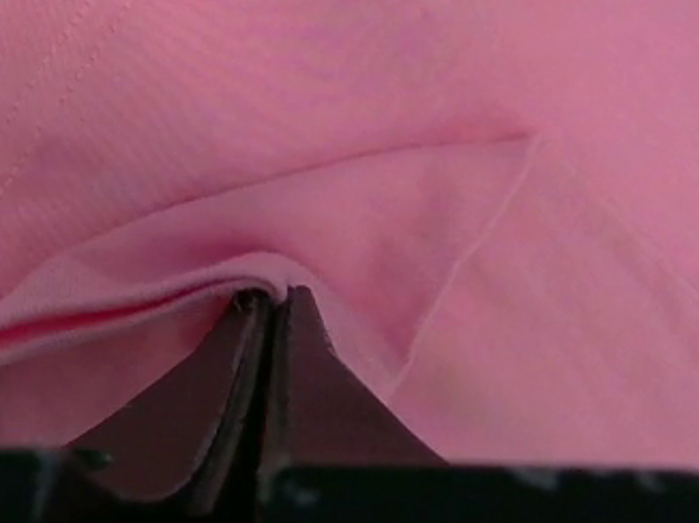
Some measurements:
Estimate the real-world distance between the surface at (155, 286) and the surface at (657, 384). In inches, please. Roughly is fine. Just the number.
5
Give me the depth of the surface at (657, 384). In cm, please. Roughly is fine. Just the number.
21
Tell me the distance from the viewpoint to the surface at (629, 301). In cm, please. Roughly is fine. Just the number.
20
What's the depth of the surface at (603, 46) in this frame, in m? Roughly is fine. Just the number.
0.19
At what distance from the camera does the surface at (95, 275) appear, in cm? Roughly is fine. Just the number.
15
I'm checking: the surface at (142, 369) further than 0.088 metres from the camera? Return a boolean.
True
